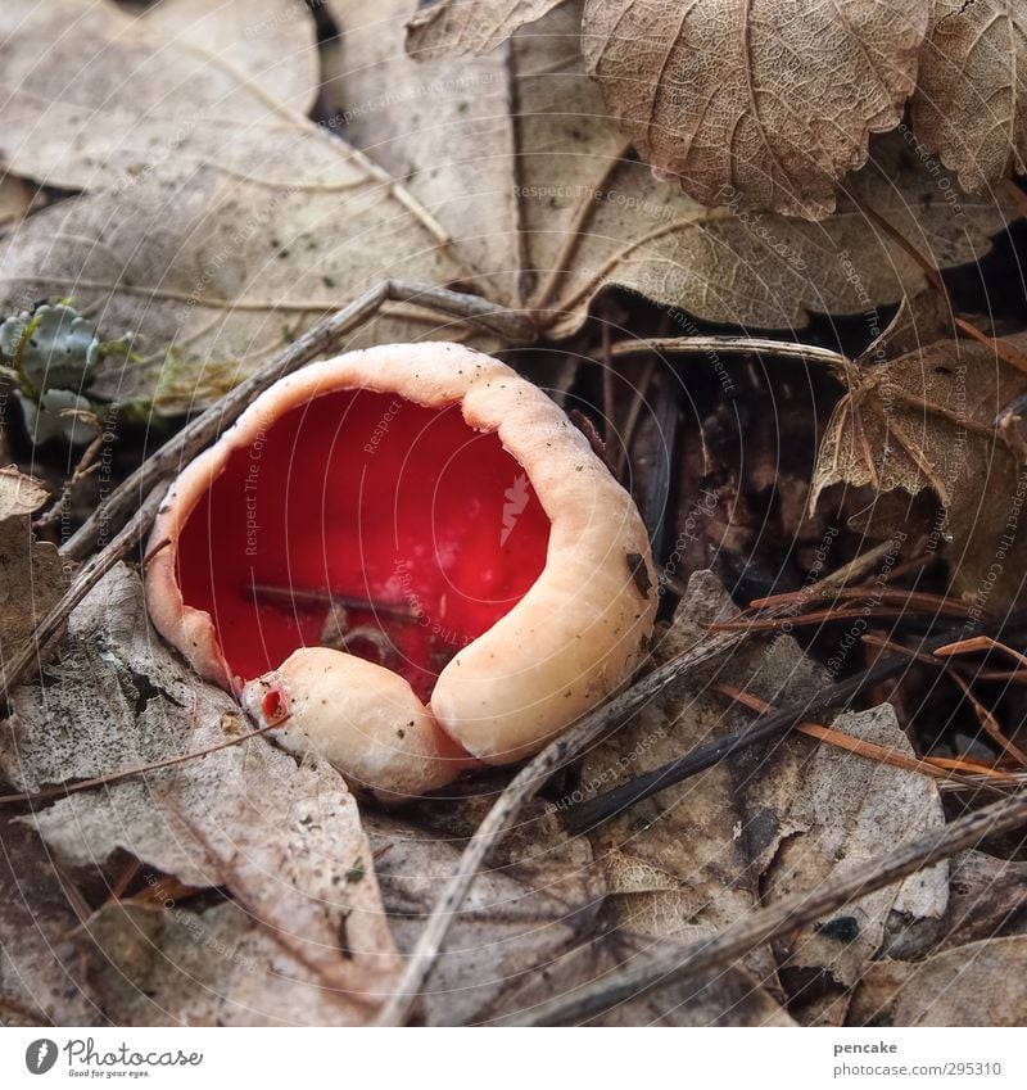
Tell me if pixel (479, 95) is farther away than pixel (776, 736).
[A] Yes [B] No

[A] Yes

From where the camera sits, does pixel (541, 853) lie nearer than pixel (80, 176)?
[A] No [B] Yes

[B] Yes

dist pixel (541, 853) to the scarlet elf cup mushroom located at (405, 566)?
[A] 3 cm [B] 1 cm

[A] 3 cm

